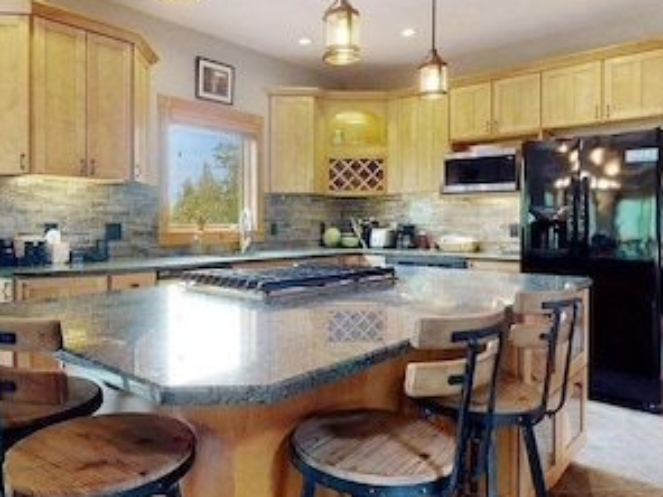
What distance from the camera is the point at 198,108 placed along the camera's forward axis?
435cm

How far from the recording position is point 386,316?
5.31ft

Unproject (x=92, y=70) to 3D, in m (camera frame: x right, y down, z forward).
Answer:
(-1.48, -1.10, 3.27)

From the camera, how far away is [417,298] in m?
1.96

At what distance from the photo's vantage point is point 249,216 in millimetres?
4824

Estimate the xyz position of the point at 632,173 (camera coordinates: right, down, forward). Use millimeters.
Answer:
(1887, -481, 3584)

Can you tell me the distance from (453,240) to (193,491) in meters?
3.81

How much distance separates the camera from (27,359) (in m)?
2.83

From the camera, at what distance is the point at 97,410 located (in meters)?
1.67

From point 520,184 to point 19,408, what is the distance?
11.9 ft

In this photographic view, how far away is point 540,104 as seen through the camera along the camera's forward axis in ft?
14.3

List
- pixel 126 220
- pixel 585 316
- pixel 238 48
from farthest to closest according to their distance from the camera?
1. pixel 238 48
2. pixel 126 220
3. pixel 585 316

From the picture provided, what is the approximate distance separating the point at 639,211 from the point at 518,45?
193cm

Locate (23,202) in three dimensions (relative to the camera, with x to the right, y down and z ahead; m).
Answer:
(-1.94, -0.29, 3.33)

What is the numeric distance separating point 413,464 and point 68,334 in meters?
0.90

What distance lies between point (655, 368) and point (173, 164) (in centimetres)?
360

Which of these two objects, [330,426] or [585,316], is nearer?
[330,426]

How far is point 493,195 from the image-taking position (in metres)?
4.81

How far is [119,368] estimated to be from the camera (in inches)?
42.8

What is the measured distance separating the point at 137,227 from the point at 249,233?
1.07 meters

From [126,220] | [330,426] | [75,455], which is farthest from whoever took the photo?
[126,220]

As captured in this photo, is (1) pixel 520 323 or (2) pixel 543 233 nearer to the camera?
(1) pixel 520 323

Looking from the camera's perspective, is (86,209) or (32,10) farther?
(86,209)
